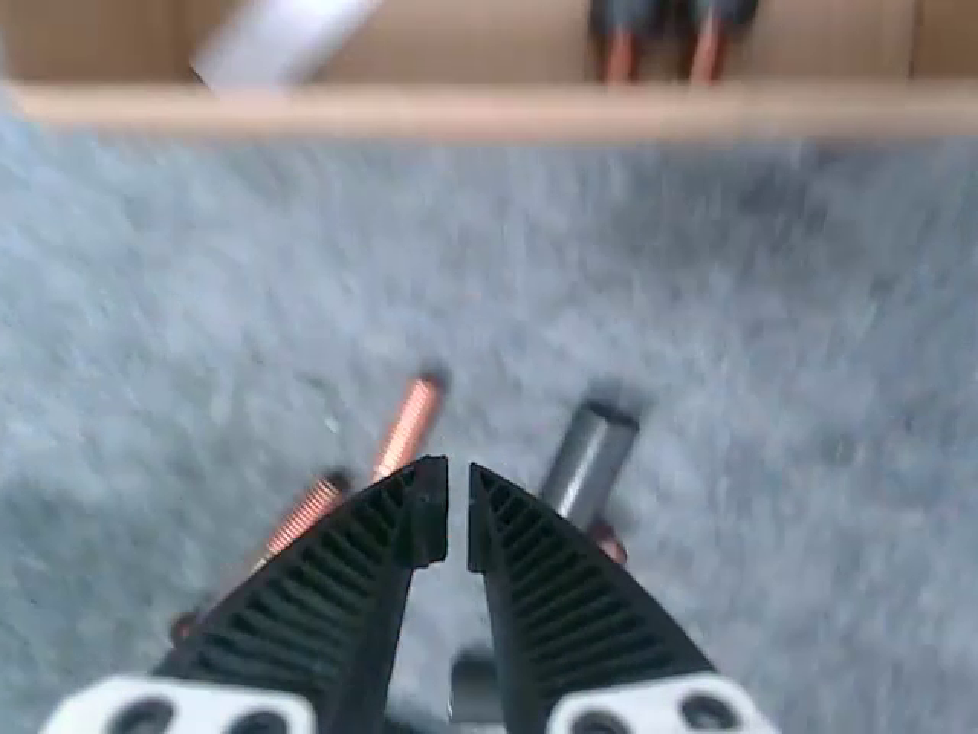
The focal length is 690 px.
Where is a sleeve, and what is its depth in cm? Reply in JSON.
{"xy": [587, 457], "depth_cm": 18.2}
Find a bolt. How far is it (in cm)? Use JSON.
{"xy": [402, 431], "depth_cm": 18.9}
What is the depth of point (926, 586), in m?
0.21
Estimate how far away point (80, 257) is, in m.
0.19
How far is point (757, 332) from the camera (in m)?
0.19
